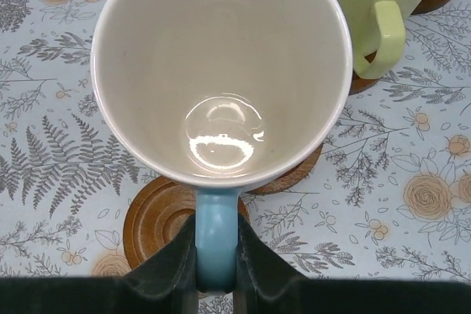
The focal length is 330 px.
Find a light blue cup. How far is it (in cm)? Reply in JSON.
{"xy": [221, 71], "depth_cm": 15.2}
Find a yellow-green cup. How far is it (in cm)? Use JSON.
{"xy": [376, 1], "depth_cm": 20.6}
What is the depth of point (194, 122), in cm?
16.2
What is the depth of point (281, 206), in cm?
28.9
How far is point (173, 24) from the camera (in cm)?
12.7
